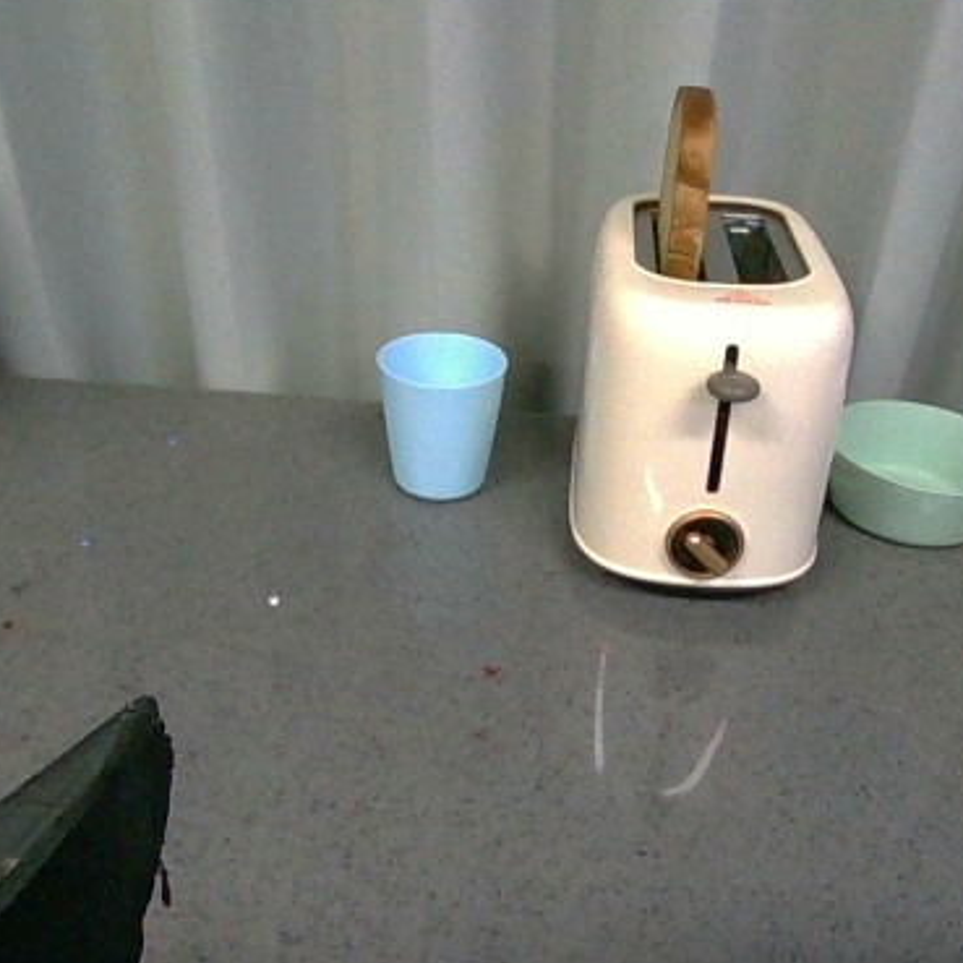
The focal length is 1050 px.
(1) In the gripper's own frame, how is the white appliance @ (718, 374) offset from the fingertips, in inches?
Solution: right by 3.6 / down by 4.4 / forward by 14.4
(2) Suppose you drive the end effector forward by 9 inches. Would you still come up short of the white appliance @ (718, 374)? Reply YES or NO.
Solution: YES.
